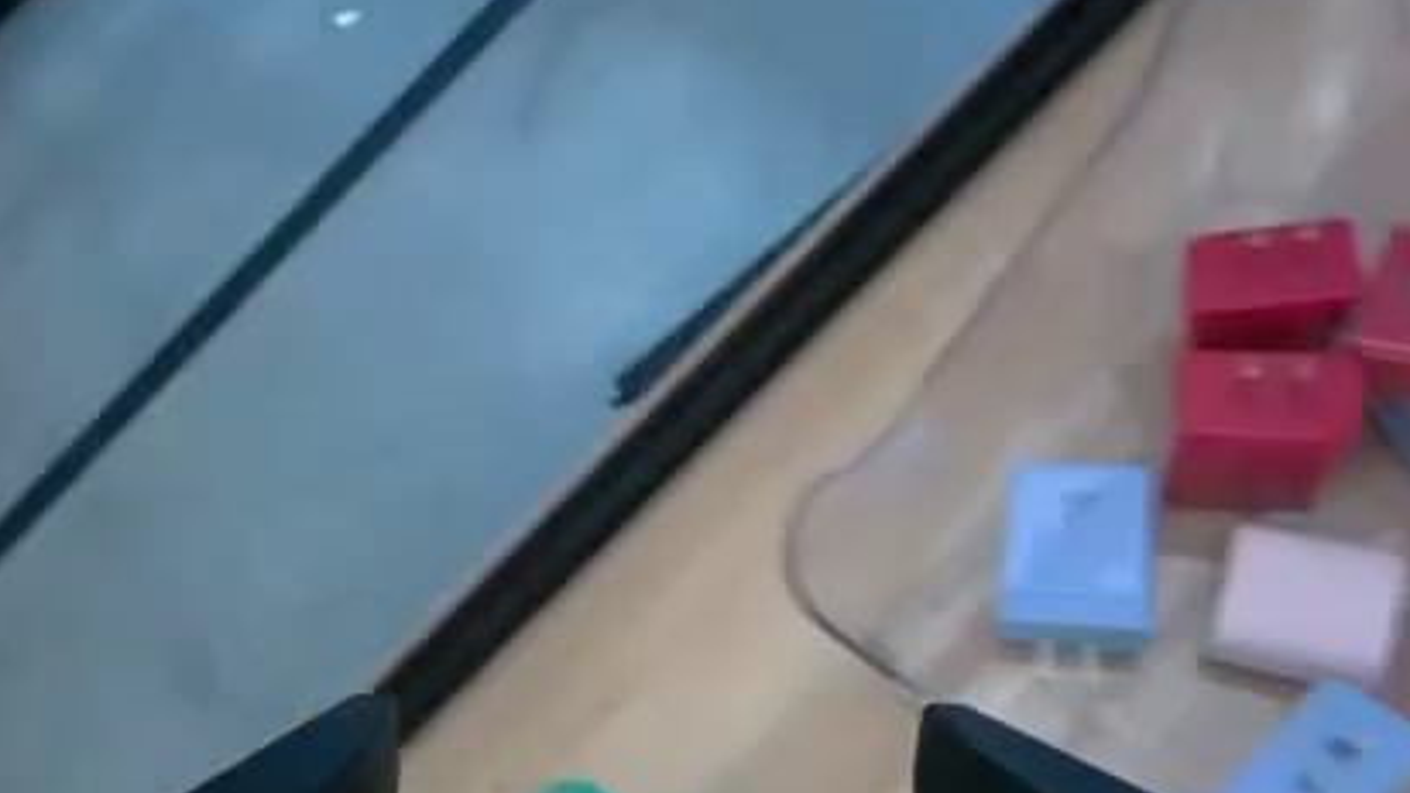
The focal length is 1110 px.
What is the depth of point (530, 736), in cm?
43.6
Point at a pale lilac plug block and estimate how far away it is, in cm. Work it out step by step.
Pixel: (1305, 626)
Edge pixels: (1294, 674), (1323, 540)
Size in the image = √((1323 - 1294)² + (674 - 540)²) = 137 px
Real size ≈ 4.2 cm
Distance from the camera = focal length · real size / size in the image = 1110 · 4.2 / 137 = 34.0 cm
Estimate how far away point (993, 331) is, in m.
0.421
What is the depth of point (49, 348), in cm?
195.5
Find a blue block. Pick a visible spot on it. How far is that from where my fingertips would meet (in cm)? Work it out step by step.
Where the fingertips would meet: pixel (651, 747), depth ≈ 11.0 cm
Blue block: pixel (1075, 575), depth ≈ 35.0 cm
Forward = object depth - fingertip depth = 35.0 - 11.0 = 24.0 cm
Right of the fingertips ≈ 15.7 cm
Down from the fingertips ≈ -1.2 cm
Straight-line distance = √(forward² + right² + down²) = √(24.0² + 15.7² + (-1.2)²) = 28.7 cm
